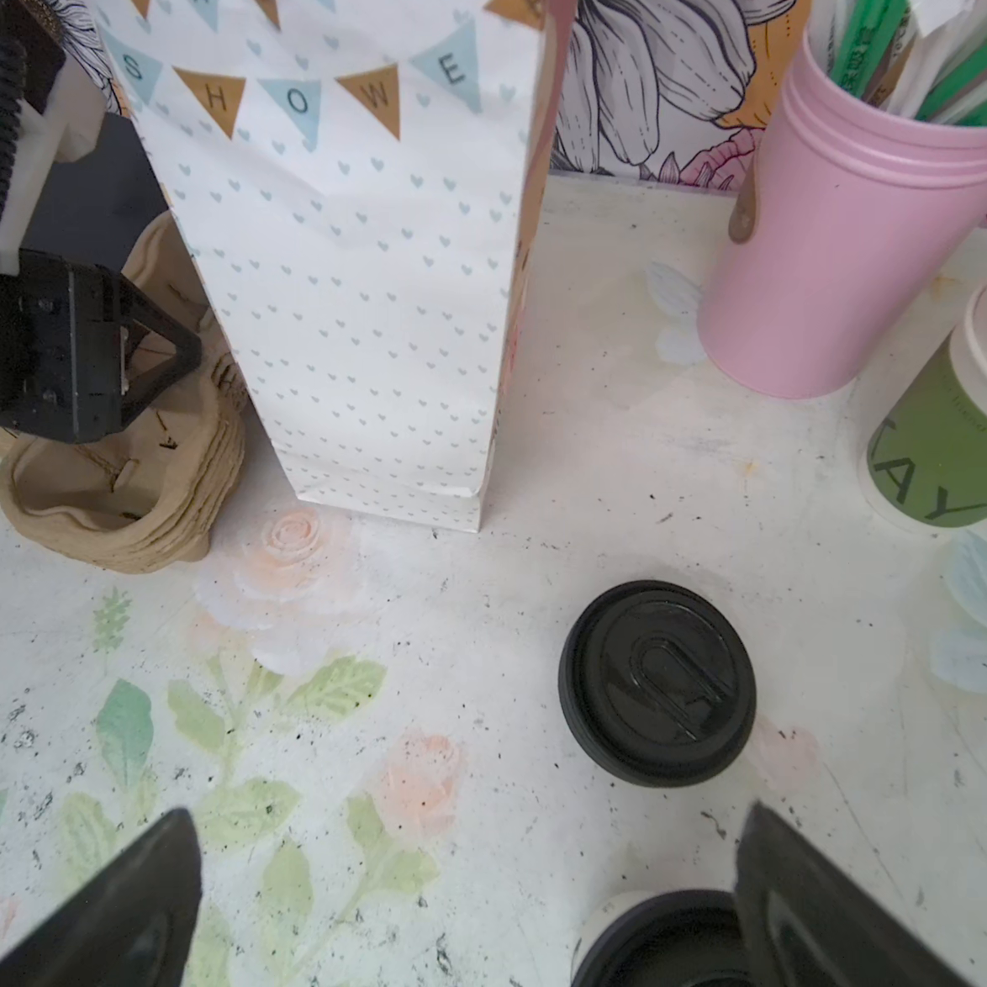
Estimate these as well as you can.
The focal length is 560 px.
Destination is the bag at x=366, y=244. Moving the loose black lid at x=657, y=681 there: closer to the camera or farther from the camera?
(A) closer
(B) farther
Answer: A
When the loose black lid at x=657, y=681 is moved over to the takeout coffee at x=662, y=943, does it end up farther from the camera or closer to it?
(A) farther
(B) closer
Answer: B
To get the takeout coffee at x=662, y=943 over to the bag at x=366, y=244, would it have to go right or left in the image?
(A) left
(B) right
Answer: A
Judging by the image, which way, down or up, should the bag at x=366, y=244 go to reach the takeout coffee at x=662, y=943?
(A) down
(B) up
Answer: A
